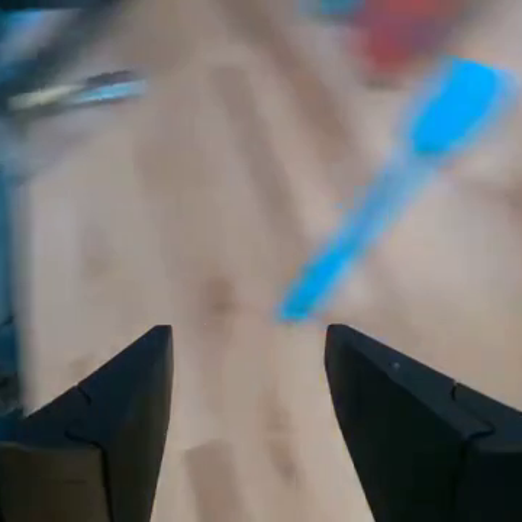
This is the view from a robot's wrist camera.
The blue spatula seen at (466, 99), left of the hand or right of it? right
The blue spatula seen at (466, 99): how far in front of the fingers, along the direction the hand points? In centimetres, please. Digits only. 21.5
